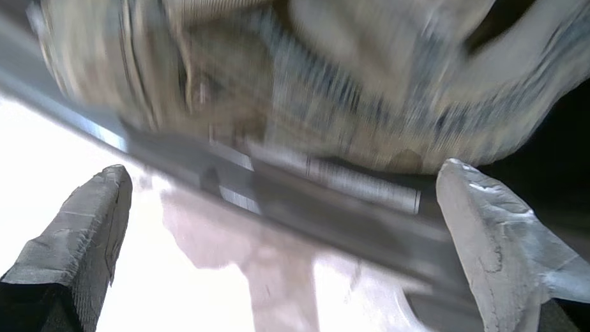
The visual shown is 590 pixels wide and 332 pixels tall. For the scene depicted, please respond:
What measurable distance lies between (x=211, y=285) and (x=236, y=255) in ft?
0.17

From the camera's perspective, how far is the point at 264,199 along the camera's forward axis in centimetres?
27.2

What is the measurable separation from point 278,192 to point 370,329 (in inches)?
16.78

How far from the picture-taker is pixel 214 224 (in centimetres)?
56.3

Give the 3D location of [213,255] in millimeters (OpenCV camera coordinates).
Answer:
(-113, 123, 556)

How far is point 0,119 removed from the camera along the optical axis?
0.49 metres

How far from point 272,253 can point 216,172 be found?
0.34 metres

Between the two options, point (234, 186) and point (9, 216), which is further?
point (9, 216)

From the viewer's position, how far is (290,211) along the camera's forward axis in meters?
0.28

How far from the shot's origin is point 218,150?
26.5 cm

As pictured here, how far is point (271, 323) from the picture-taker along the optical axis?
22.31 inches

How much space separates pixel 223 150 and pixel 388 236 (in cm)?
11.8

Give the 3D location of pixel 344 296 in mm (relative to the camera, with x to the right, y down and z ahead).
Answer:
(71, 191, 606)

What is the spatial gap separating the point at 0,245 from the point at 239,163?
40.4 cm

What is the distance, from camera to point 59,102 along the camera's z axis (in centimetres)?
25.7

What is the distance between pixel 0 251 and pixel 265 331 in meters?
0.36

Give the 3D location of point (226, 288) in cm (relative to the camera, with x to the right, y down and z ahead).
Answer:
(-9.5, 16.8, 55.5)

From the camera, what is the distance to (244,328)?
55.4 cm

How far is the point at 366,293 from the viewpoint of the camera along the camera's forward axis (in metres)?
0.62

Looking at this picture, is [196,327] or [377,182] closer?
[377,182]

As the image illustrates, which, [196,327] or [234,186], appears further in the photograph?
[196,327]
